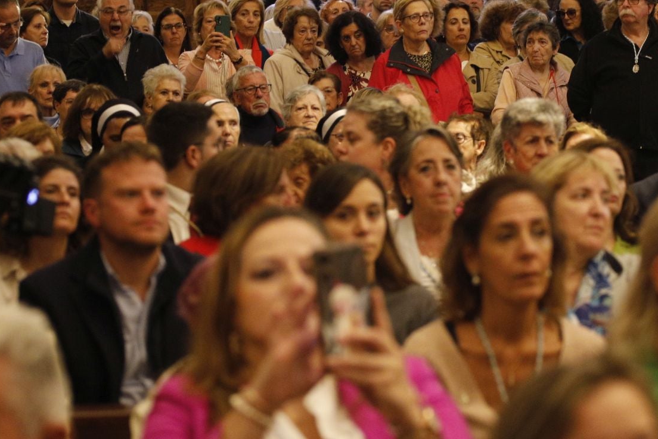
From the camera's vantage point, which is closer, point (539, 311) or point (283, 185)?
point (539, 311)

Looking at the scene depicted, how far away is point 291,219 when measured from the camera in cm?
542

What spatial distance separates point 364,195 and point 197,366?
2.65 meters

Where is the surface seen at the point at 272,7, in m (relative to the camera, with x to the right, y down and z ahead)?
(-0.41, -1.51, 21.08)

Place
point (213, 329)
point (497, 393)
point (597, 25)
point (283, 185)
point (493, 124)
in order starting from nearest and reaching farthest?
point (213, 329), point (497, 393), point (283, 185), point (493, 124), point (597, 25)

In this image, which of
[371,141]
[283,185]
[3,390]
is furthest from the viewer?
[371,141]

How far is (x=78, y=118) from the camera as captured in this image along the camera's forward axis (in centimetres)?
1293

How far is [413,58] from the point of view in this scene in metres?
16.4

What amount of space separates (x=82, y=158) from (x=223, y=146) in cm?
107

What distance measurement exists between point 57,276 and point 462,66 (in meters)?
10.7

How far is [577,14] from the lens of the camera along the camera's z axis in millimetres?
19431

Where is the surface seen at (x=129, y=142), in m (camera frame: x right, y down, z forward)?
(-0.57, -0.22, 8.37)

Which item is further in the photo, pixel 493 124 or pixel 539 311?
pixel 493 124

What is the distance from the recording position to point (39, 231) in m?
7.03

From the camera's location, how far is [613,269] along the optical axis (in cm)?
873

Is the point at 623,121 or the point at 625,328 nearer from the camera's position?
the point at 625,328

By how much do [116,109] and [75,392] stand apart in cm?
528

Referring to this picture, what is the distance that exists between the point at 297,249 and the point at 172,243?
314 cm

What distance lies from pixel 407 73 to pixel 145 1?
6755 mm

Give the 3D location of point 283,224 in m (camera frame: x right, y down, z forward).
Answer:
(-0.08, 0.01, 5.38)

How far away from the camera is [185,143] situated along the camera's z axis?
1054 cm

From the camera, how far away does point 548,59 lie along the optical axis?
56.3 ft

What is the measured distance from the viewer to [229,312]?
17.3ft
